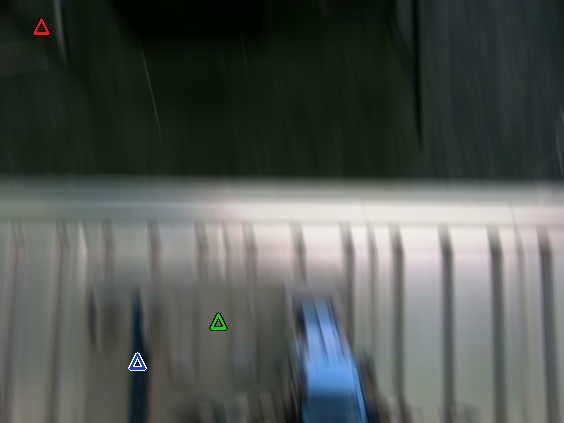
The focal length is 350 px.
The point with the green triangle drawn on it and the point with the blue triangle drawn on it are 0.064 metres apart.
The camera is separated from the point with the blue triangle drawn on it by 0.252 metres.
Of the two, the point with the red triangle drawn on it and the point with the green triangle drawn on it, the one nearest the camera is the point with the green triangle drawn on it.
